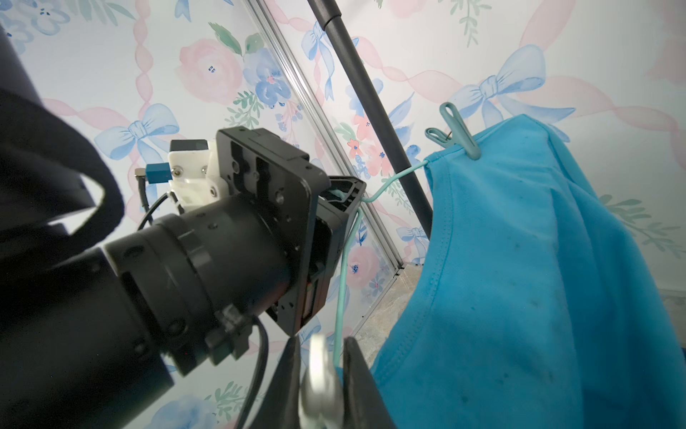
The estimated depth of the pale clothespin at pixel column 318, row 383 from the camera is 2.8 inches.
In this image, the depth of the surface at column 239, row 304 is roughly 3.7 inches.
From where the picture was taken, the surface at column 414, row 153 is about 22.6 inches away.
Between the surface at column 374, row 161 and the surface at column 76, row 393, the one more in the foreground is the surface at column 76, row 393.
In camera coordinates, the surface at column 161, row 50 has a depth of 19.9 inches.
The depth of the surface at column 153, row 179 is 6.5 inches.
The direct distance between the surface at column 76, row 393 and the pale clothespin at pixel column 318, row 383 works out to 2.6 inches.
